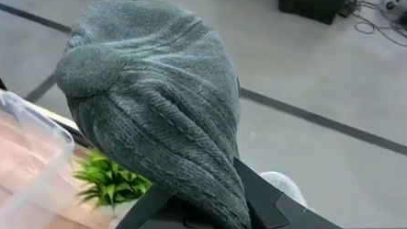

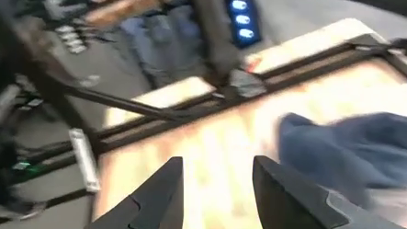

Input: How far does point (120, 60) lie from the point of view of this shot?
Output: 188cm
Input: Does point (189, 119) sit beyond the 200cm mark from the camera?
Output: No
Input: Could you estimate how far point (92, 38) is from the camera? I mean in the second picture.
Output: 175cm
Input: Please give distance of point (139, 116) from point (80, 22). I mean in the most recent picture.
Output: 112cm
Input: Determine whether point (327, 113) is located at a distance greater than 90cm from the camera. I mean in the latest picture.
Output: No
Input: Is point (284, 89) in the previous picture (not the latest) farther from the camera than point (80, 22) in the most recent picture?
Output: Yes
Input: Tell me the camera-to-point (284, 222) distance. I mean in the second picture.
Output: 8cm
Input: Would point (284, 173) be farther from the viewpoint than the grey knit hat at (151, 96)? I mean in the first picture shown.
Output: Yes
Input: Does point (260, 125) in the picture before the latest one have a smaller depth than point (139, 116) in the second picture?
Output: No
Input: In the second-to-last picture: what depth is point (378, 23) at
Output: 256cm
